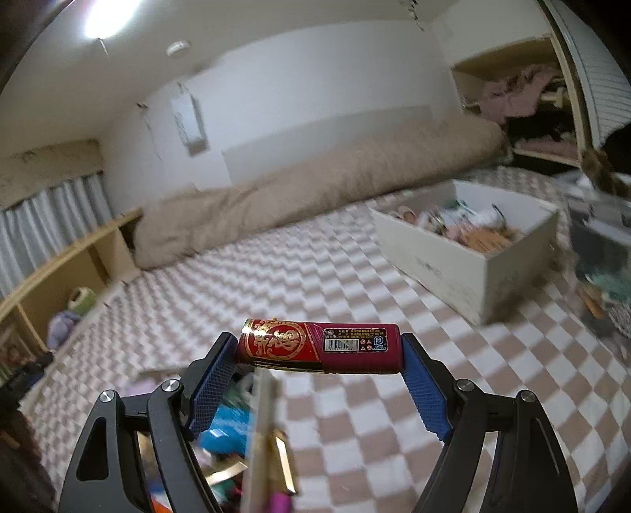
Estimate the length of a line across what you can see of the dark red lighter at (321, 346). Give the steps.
Physical span ≈ 2.3 cm
Edges: (320, 372), (322, 322)
Apparent span = √((322 - 320)² + (372 - 322)²) = 50 px
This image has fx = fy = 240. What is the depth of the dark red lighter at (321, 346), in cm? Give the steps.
Depth = focal length · physical span / apparent span = 240 · 2.3 / 50 = 11.0 cm
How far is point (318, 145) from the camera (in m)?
1.144
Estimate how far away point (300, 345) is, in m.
0.107
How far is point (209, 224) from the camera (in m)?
1.005
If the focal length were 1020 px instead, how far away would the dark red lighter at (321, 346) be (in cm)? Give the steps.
Depth = focal length · physical span / apparent span = 1020 · 2.3 / 50 = 46.9 cm
